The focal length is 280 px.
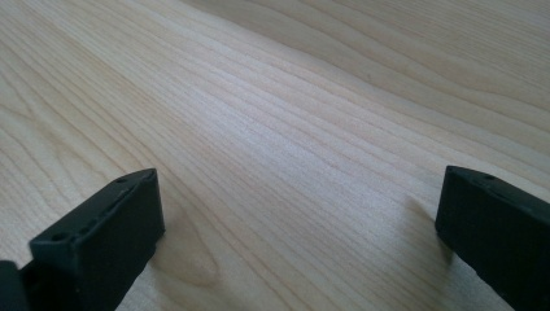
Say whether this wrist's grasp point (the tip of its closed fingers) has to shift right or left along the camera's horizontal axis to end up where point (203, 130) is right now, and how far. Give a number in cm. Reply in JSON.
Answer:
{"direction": "left", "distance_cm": 3.7}

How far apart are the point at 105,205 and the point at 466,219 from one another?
8.8 centimetres

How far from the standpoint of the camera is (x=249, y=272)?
0.089 m

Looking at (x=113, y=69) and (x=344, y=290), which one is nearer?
(x=344, y=290)

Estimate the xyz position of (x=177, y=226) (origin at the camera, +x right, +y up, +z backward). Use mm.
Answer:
(-33, -24, -95)

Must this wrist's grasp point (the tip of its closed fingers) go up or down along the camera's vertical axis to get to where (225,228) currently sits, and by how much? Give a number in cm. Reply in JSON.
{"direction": "down", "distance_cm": 1.8}

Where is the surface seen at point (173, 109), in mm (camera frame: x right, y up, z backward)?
(-42, 19, -116)

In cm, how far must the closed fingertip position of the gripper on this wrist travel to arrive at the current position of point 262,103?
3.2

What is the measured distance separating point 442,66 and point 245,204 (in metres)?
0.108

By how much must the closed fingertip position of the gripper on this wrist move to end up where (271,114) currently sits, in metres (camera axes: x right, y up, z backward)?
(-0.010, 0.023, -0.003)

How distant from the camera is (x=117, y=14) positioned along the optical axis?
0.143m

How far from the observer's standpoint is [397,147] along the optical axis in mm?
109

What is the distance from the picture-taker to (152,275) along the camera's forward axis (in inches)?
3.46

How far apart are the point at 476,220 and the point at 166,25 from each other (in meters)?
0.149

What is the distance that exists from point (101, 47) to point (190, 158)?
3.03 inches

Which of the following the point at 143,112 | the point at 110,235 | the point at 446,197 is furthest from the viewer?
the point at 143,112

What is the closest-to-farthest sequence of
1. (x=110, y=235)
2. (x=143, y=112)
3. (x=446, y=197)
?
(x=110, y=235) → (x=446, y=197) → (x=143, y=112)

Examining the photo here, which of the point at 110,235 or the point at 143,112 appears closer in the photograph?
the point at 110,235

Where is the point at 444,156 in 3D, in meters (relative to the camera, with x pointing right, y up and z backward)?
(0.065, 0.000, -0.107)

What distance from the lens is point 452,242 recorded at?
81 mm

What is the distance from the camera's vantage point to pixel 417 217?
0.317 ft

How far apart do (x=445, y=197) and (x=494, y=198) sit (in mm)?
15

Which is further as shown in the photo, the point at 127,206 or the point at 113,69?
the point at 113,69

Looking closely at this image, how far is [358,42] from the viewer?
13.5 centimetres

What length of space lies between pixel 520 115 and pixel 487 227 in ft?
0.255

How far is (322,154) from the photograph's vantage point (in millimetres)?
107

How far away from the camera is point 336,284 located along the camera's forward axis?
3.43 inches
